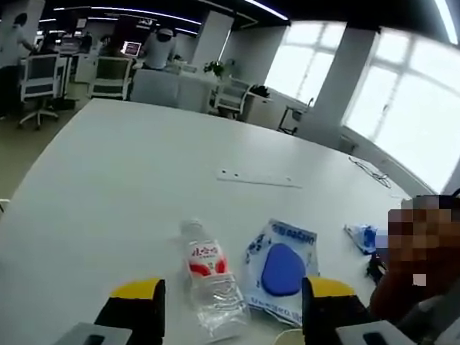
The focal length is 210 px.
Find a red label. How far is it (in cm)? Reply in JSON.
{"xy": [207, 261], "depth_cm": 22.9}
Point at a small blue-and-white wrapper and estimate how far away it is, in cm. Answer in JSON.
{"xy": [361, 238], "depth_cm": 46.5}
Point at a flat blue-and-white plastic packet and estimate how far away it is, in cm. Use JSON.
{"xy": [280, 268], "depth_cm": 31.4}
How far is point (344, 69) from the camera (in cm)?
247.7
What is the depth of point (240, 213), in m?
0.421
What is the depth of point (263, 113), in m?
3.415
